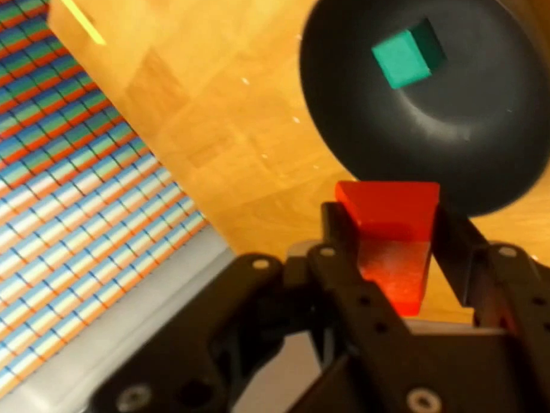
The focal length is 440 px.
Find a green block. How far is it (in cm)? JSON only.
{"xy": [410, 54], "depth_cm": 29.3}
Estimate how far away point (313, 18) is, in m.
0.283
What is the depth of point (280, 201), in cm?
57.4
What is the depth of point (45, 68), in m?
0.796
